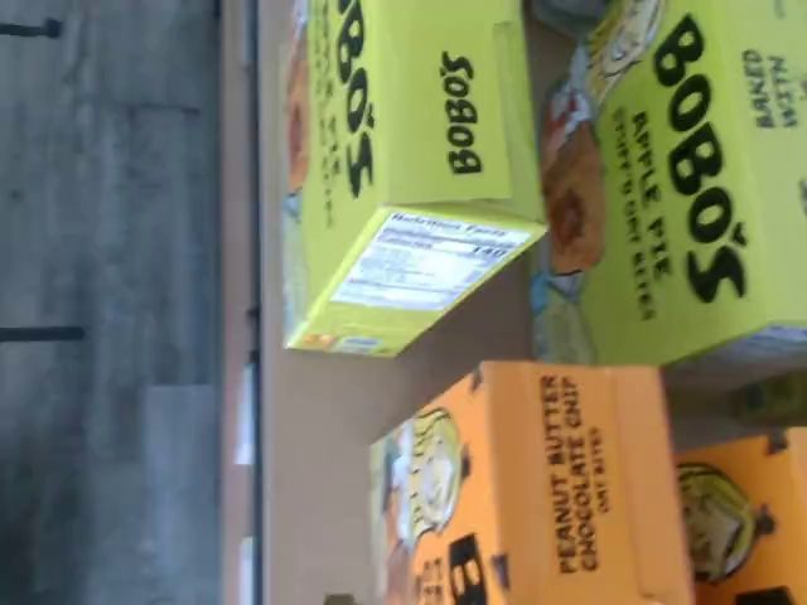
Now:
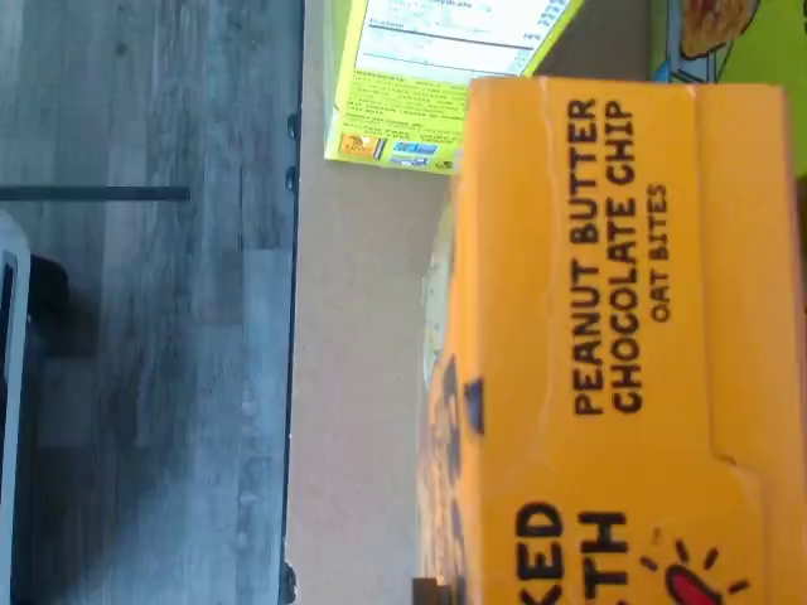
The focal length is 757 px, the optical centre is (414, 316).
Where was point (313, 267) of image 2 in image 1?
[280, 437]
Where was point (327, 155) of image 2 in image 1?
[287, 346]
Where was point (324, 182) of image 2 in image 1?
[285, 366]
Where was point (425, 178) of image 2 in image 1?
[368, 361]
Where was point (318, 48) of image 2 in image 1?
[276, 260]
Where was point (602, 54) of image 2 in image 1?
hidden
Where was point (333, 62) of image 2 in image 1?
[305, 288]
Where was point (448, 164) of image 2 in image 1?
[387, 350]
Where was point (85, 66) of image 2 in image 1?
out of view
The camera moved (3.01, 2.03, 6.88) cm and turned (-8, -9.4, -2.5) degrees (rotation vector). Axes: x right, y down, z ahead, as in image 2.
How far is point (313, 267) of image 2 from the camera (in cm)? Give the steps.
Match in image 1: (280, 437)
Lens distortion: small
Without the rotation = (280, 437) rotated by (8, 9.4, 2.5) degrees = (404, 326)
Parallax in x = 404 - 313 = 91 px
Pixels from centre = 404 - 414 = -10 px
Depth = (focal length × move right - pixels from centre × move ahead) / parallax = (757 × 3.01 - (-10) × 6.88) / 91 = (2278.57 - (-68.8)) / 91 = 2347.37 / 91 = 25.8 cm
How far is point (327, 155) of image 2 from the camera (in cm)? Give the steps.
Match in image 1: (287, 346)
Lens distortion: small
Without the rotation = (287, 346) rotated by (8, 9.4, 2.5) degrees = (413, 237)
Parallax in x = 413 - 327 = 86 px
Pixels from centre = 413 - 414 = -1 px
Depth = (focal length × move right - pixels from centre × move ahead) / parallax = (757 × 3.01 - (-1) × 6.88) / 86 = (2278.57 - (-6.88)) / 86 = 2285.45 / 86 = 26.6 cm
